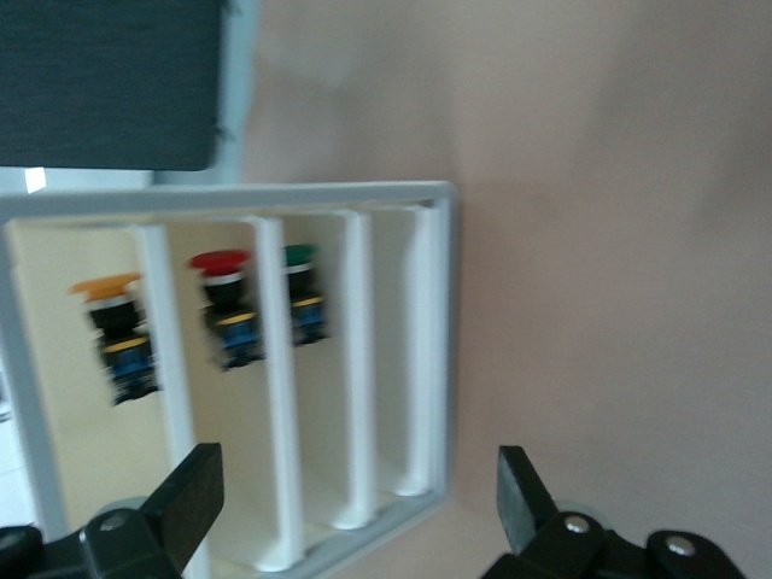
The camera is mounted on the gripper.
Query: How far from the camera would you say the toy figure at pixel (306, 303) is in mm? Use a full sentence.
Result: The toy figure at pixel (306, 303) sits 373 millimeters from the camera.
